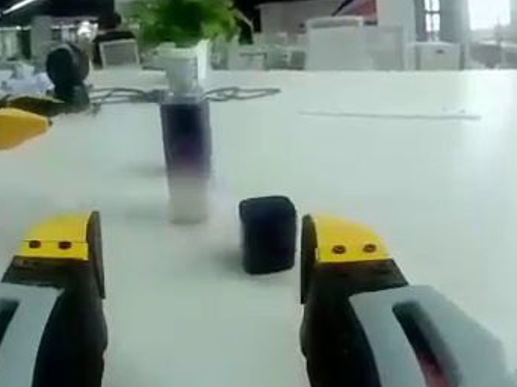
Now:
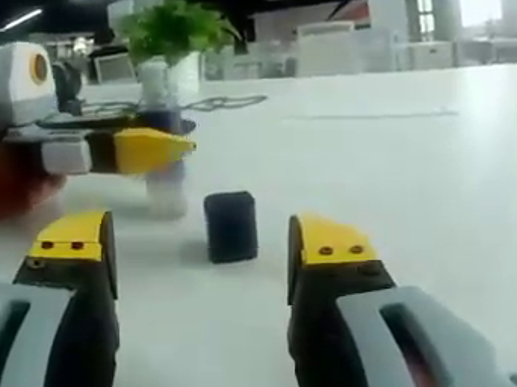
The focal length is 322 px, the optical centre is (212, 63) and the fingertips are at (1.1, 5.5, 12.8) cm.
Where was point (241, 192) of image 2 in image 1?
[276, 196]
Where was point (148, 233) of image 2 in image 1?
[167, 238]
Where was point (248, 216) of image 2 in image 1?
[289, 224]
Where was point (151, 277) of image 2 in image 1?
[166, 283]
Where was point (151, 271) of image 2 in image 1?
[167, 277]
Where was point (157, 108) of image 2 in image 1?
[185, 101]
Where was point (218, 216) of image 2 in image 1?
[255, 224]
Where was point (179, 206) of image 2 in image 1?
[201, 209]
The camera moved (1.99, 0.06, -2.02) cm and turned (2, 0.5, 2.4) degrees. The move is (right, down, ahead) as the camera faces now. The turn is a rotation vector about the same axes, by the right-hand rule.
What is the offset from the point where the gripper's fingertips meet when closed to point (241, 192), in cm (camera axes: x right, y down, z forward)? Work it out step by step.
Same point in image 1: (276, 196)
Lens distortion: too large to triangulate
Depth by eye ≈ 18.0 cm
Right of the camera ≈ 1.7 cm
Down from the camera ≈ 7.7 cm
From the fingertips = (right, down, depth) − fingertips = (1.7, 7.7, 18.0) − (1.1, 5.5, 12.8) = (0.6, 2.2, 5.2) cm
Between the fingers? no
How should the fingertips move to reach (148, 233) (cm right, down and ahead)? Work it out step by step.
Same point in image 1: (167, 238)
Lens distortion: too large to triangulate
Depth by eye ≈ 20.1 cm
Right of the camera ≈ -4.5 cm
Down from the camera ≈ 12.0 cm
From the fingertips = (right, down, depth) − fingertips = (-4.5, 12.0, 20.1) − (1.1, 5.5, 12.8) = (-5.6, 6.5, 7.3) cm
Between the fingers? no
